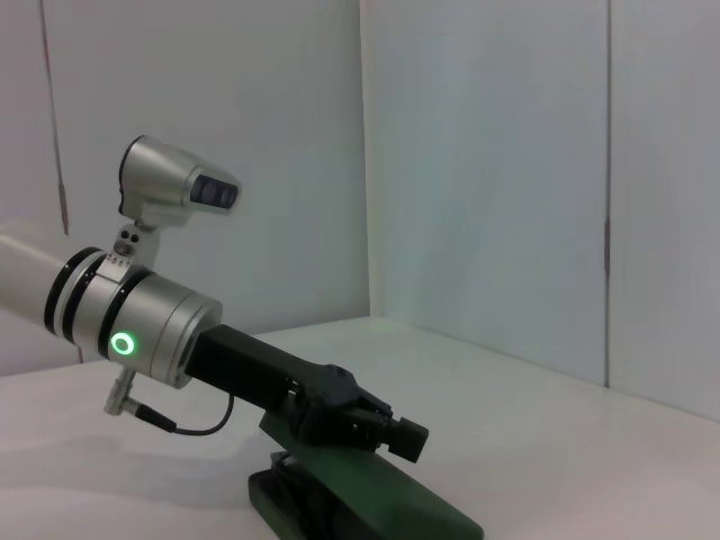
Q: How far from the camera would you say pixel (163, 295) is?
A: I'd estimate 41.1 centimetres.
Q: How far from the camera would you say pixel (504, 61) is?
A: I'd estimate 72.7 centimetres.
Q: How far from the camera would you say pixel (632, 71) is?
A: I'd estimate 59.9 centimetres.
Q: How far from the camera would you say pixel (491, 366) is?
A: I'd estimate 76.4 centimetres.
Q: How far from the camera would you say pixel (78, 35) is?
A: I'd estimate 74.1 centimetres.
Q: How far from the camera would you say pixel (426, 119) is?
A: I'd estimate 85.4 centimetres.
